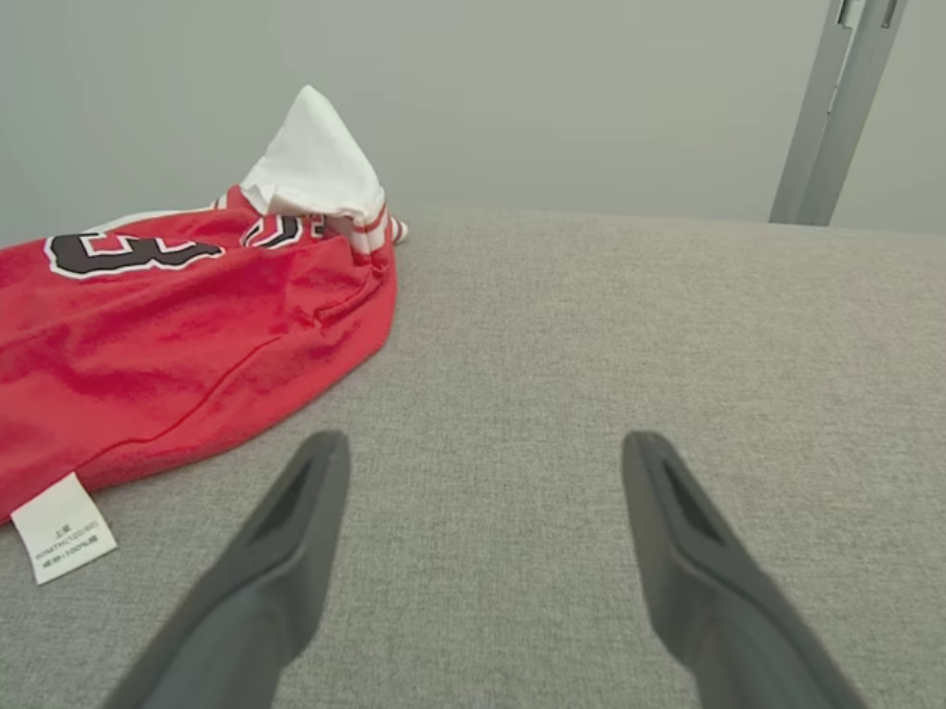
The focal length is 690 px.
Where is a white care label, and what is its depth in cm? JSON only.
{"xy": [62, 526], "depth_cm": 23.3}
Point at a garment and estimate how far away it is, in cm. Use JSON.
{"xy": [118, 343], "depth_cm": 27.7}
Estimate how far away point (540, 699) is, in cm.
19.7
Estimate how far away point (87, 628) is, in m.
0.210
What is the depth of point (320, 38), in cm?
71.1
